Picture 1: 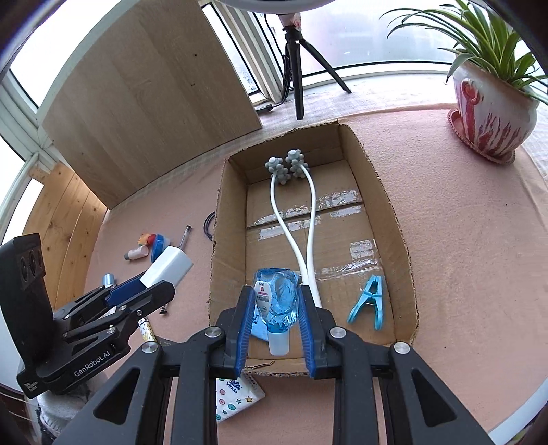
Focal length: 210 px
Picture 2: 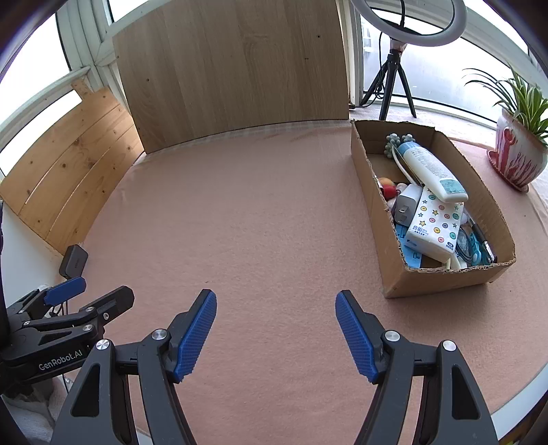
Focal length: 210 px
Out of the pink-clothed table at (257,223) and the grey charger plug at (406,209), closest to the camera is the grey charger plug.
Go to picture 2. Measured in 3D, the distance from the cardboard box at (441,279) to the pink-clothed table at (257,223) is 21.9 cm.
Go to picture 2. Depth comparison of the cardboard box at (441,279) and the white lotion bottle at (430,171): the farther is the white lotion bottle.
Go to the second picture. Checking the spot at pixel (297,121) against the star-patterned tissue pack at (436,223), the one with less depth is the star-patterned tissue pack at (436,223).
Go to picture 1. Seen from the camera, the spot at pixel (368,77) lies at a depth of 37.8 cm.
